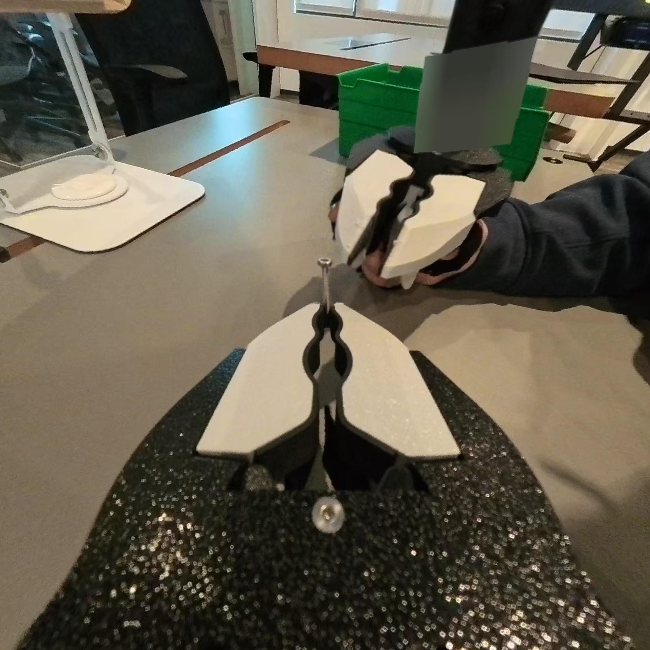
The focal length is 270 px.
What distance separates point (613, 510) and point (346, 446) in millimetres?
182

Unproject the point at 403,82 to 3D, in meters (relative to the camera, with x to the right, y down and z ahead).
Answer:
(0.148, -0.460, 0.518)

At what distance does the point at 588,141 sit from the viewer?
262.8 cm

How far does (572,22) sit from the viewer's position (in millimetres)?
2470

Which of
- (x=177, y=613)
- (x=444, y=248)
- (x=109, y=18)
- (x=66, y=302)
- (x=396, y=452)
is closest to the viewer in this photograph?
(x=177, y=613)

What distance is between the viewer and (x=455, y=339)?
0.220 meters

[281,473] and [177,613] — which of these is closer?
[177,613]

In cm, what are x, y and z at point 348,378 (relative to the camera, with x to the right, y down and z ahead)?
(0.7, 1.7, 8.4)

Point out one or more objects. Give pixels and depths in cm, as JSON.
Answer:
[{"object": "grey bench", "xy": [141, 316], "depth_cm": 21.3}]

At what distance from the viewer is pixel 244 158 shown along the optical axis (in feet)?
1.432

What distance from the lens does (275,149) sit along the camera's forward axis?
0.470 m

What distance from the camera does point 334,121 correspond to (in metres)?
0.613

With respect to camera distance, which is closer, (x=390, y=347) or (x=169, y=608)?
(x=169, y=608)

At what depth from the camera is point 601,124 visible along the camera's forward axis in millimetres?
2516

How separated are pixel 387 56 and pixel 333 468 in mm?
958

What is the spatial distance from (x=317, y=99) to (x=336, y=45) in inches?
5.74

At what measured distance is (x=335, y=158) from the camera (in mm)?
464

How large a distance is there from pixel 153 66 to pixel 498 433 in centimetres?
99.9
